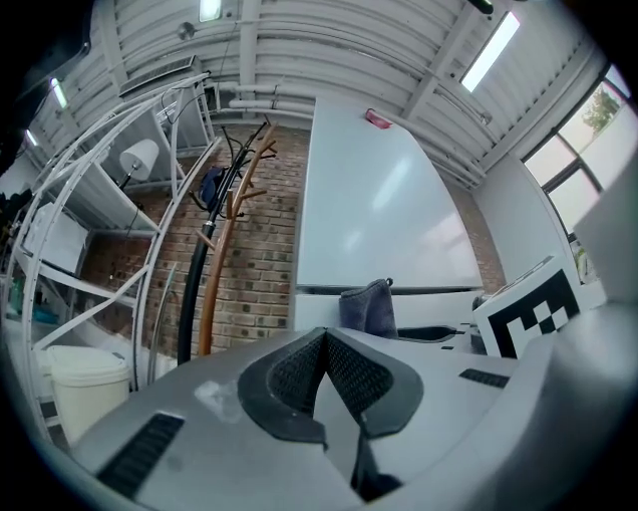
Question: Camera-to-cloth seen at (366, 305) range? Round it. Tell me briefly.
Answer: The cloth seen at (366, 305) sits about 15cm away.

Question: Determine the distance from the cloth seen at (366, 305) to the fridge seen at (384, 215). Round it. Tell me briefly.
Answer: About 19cm, straight-line.

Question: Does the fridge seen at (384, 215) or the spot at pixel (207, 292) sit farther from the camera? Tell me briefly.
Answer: The farther one is the spot at pixel (207, 292).

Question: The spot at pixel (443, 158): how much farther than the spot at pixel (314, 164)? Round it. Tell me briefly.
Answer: 123cm farther.

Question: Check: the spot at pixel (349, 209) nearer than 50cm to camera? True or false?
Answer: True

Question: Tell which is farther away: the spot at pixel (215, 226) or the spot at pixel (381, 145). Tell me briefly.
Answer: The spot at pixel (215, 226) is farther.

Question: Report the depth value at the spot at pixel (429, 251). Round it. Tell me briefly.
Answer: The depth is 27cm.

